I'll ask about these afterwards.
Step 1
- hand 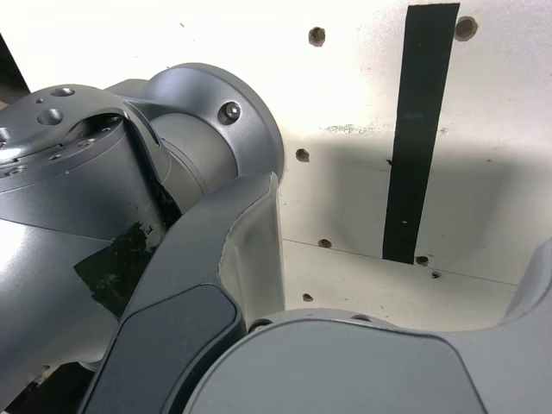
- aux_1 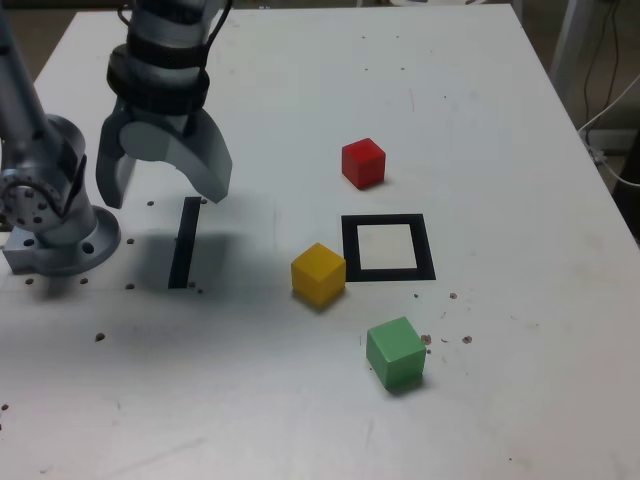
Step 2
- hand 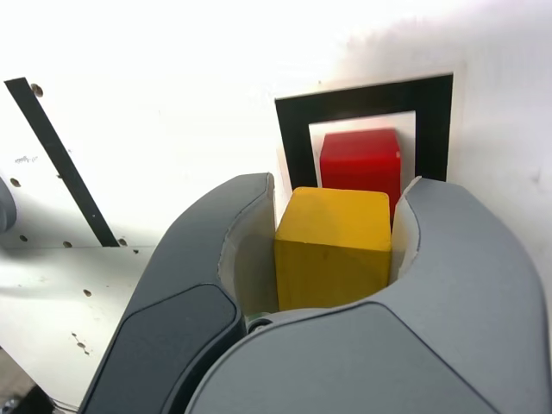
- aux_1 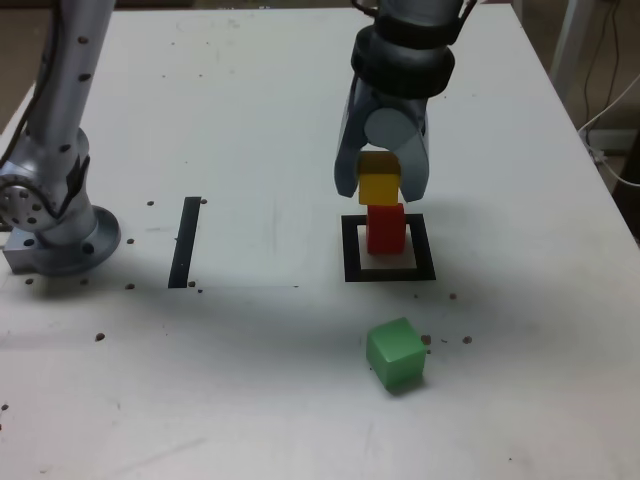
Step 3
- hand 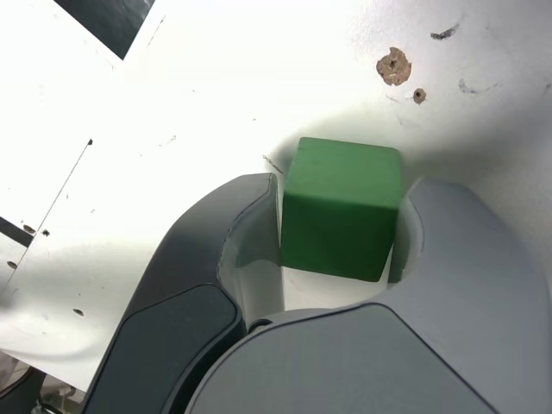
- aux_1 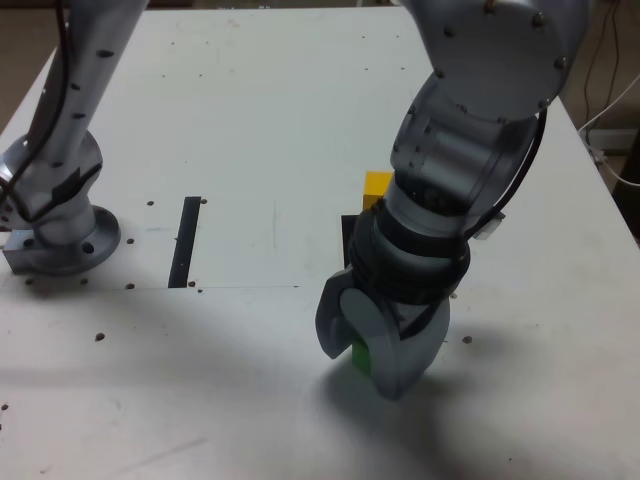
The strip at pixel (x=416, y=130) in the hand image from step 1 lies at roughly 0.172 m from the camera.
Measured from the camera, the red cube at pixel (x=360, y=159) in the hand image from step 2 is 0.170 m away.
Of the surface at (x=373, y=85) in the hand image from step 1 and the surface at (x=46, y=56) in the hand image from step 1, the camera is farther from the surface at (x=46, y=56) in the hand image from step 1.
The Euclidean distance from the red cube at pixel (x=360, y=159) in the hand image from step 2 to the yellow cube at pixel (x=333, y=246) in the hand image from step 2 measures 0.074 m.
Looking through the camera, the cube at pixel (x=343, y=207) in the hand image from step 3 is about 0.108 m away.
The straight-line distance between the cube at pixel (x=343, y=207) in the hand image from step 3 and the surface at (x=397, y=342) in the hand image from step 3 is 0.057 m.
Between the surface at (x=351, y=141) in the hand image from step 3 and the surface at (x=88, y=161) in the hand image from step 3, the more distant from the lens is the surface at (x=88, y=161) in the hand image from step 3.
